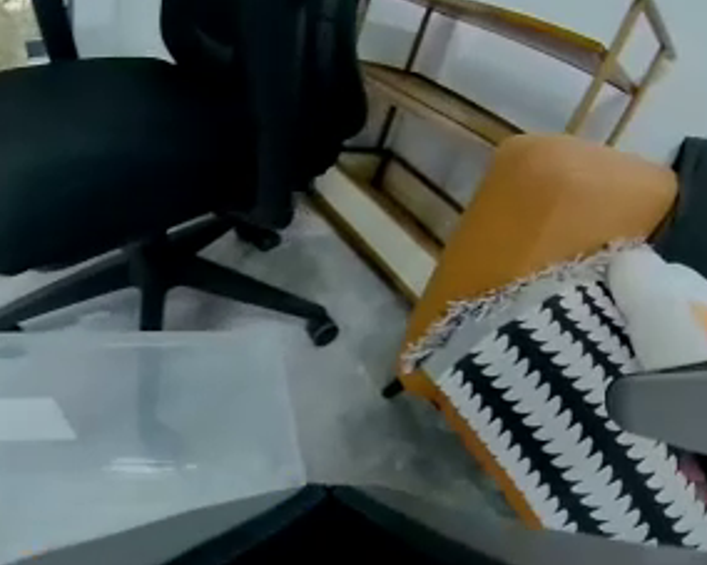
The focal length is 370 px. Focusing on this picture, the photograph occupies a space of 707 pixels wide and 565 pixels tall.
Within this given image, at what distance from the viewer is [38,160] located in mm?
253

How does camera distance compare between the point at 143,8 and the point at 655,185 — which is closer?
the point at 655,185

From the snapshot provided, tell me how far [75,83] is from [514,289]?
0.633 m

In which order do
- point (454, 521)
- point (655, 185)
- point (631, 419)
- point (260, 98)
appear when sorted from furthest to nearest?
point (655, 185) > point (260, 98) > point (631, 419) > point (454, 521)

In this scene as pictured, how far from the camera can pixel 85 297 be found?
587mm

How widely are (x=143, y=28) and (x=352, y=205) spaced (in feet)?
2.238

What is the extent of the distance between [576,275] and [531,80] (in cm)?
73.5

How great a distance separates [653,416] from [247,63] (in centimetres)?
35.4

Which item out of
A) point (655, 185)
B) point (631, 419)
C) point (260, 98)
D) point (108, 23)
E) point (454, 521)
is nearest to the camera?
point (454, 521)

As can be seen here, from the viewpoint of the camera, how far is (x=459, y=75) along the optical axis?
1.081 meters

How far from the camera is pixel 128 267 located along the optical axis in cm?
61.5

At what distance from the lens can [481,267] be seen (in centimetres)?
41.8

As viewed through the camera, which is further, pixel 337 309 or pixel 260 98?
pixel 337 309

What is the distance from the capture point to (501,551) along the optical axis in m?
0.059

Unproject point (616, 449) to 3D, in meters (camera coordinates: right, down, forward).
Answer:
(0.257, 0.157, 0.312)

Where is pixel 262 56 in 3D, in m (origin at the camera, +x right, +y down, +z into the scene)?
(-0.069, -0.181, 0.274)

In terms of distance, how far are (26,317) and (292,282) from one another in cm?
57.1

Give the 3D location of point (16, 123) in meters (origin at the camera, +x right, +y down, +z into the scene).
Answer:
(-0.355, -0.178, 0.305)

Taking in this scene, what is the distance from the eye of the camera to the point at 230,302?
0.799 m

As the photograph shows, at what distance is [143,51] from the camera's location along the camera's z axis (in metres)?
0.742

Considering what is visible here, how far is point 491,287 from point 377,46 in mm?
943

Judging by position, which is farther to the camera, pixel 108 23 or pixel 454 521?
pixel 108 23

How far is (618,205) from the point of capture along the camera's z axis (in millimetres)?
465
